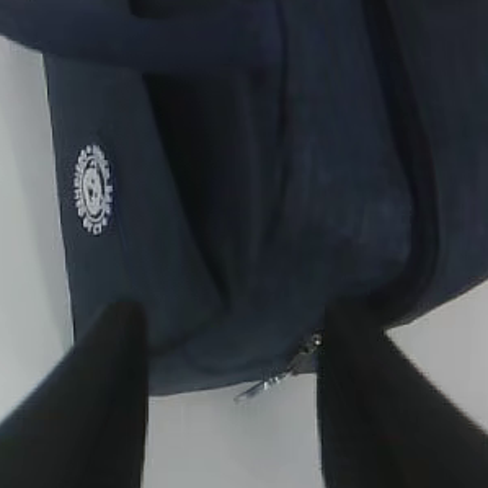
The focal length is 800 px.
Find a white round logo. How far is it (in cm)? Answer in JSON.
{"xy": [92, 167], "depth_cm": 30.9}
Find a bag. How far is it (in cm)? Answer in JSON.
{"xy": [312, 110], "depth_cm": 20.7}
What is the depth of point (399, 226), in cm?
22.4
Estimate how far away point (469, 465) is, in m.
0.075
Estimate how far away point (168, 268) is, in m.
0.261
